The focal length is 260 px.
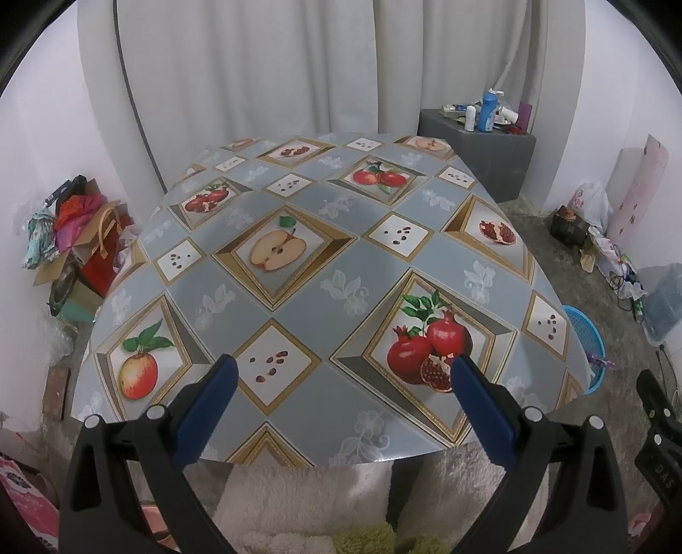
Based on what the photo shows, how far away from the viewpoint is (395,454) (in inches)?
6.62

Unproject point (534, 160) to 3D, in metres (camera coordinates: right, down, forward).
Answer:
(1.049, -0.690, 1.005)

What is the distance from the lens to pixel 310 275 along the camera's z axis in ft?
0.94

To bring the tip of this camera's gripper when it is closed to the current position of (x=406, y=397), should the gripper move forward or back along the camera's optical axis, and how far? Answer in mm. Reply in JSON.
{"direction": "forward", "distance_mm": 66}

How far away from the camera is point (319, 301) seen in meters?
0.26

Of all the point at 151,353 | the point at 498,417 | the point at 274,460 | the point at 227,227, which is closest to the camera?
the point at 498,417

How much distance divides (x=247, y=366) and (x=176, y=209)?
35.6 cm

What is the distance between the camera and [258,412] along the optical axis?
19.5 centimetres

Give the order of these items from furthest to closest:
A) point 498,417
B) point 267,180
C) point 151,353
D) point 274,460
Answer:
1. point 267,180
2. point 151,353
3. point 274,460
4. point 498,417

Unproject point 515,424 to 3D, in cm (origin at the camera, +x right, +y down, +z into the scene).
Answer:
(5.5, 4.3, 6.0)

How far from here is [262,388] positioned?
0.681ft

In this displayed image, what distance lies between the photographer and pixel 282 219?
0.35m

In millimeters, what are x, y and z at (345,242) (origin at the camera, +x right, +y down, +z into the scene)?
(6, -54, 313)

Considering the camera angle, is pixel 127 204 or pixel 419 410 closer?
pixel 419 410

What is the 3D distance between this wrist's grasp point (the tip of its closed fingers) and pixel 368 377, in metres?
0.09

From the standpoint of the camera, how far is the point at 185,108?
864 millimetres

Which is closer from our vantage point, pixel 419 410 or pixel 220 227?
pixel 419 410

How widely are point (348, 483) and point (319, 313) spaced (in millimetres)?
171

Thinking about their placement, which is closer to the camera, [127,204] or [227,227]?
[227,227]

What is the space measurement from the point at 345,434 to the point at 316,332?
0.10 metres

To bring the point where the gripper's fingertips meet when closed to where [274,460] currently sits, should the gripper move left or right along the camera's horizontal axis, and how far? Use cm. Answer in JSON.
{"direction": "left", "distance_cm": 5.2}

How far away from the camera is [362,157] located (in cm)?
46.1

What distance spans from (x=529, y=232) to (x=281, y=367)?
129.6cm

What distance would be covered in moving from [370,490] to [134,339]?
0.31 metres

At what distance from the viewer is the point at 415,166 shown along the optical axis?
43.3cm

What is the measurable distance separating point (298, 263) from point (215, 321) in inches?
4.49

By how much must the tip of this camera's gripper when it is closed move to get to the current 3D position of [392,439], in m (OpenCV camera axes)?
(0.040, 0.083, 0.046)
